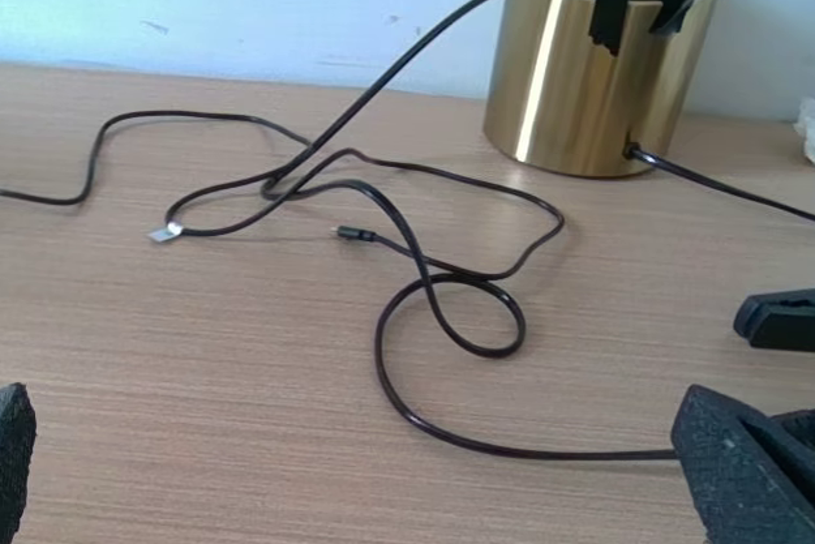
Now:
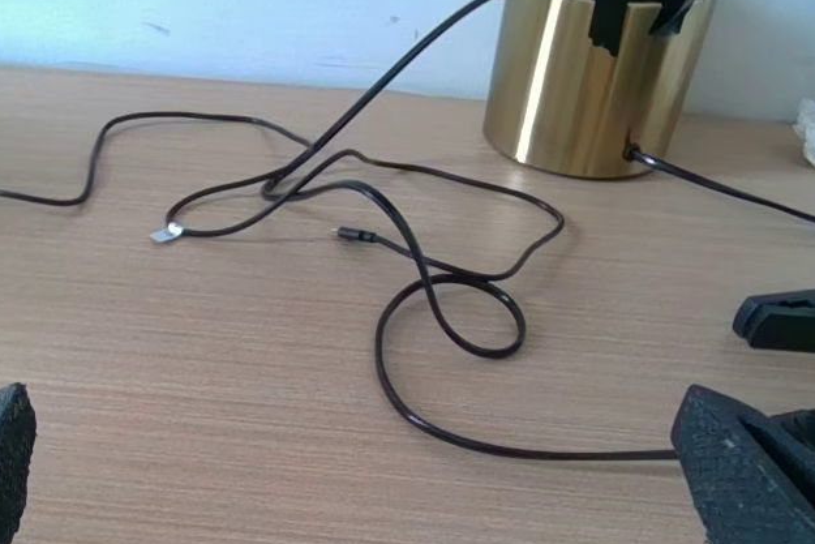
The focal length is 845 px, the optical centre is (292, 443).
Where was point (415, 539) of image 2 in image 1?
[414, 539]
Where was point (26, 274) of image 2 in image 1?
[25, 274]
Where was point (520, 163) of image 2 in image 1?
[520, 162]
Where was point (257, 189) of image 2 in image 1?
[257, 188]
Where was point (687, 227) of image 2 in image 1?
[688, 226]
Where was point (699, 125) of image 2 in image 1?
[700, 124]
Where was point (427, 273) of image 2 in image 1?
[426, 272]
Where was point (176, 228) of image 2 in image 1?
[176, 228]
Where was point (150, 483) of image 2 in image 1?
[149, 483]
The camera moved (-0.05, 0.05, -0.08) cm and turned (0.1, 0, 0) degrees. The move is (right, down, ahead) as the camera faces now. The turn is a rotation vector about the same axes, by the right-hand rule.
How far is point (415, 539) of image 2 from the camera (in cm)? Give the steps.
Match in image 1: (414, 539)
Lens distortion: small
Corrected for the turn = (414, 539) rotated by (-0.1, 0, 0) degrees = (414, 540)
Disparity in x = 414 - 415 = -1 px, too small to triangulate
Depth by eye: about 31.2 cm
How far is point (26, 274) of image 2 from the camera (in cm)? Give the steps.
Match in image 1: (25, 274)
Lens distortion: small
Corrected for the turn = (25, 274) rotated by (-0.1, 0, 0) degrees = (25, 276)
Disparity in y = 276 - 274 = 2 px, too small to triangulate
Depth by eye: about 42.7 cm
